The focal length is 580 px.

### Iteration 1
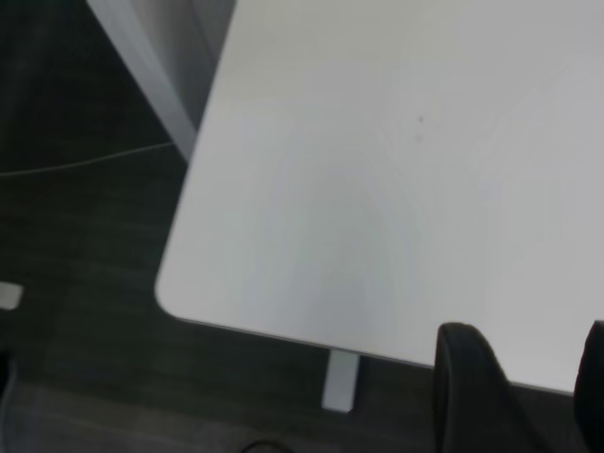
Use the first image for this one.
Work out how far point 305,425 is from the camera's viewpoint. Around 1.44 m.

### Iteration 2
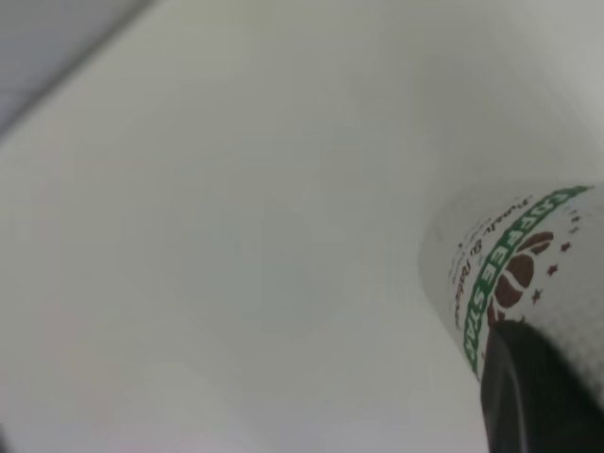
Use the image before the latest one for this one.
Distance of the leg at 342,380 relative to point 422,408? ~0.21 m
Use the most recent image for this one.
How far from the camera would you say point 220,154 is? The camera is 0.44 m from point 220,154.
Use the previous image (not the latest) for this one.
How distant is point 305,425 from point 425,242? 1.02 m or so.
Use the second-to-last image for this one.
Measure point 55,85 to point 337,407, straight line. They're about 1.37 m apart.
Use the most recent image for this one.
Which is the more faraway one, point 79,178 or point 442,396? Point 79,178 is the farther one.
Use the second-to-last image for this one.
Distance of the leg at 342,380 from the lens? 1.46 m, roughly.
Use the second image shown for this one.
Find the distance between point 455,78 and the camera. It's 0.37 m away.
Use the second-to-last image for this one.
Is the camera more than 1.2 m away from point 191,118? No.
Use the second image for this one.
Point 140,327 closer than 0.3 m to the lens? No.
